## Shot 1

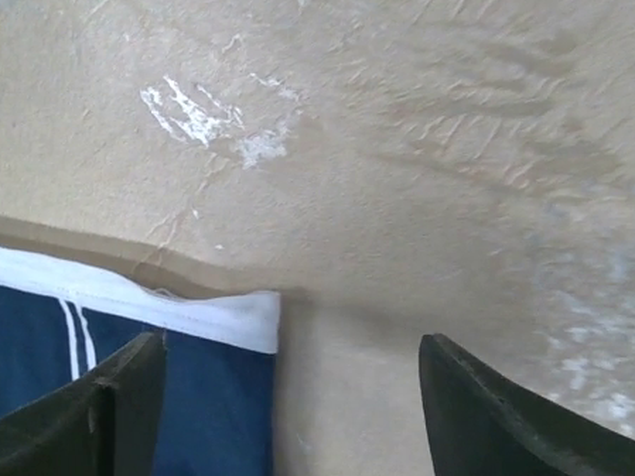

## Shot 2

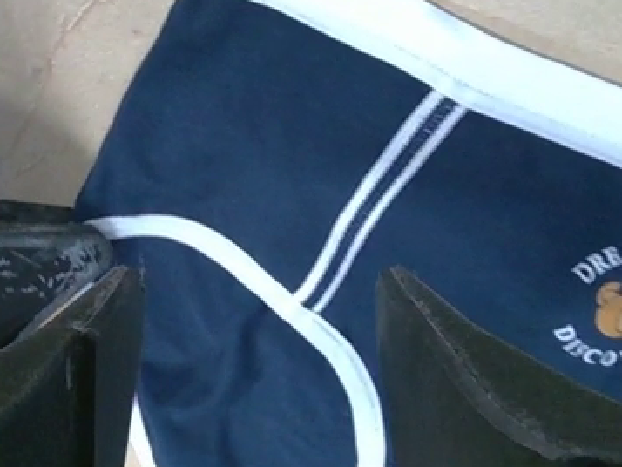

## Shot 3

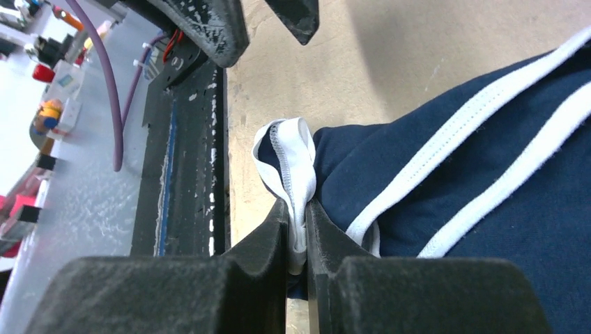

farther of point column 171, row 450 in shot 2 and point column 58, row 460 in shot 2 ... Point column 171, row 450 in shot 2
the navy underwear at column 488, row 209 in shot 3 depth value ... 3.7 inches
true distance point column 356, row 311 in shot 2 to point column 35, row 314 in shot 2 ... 3.5 inches
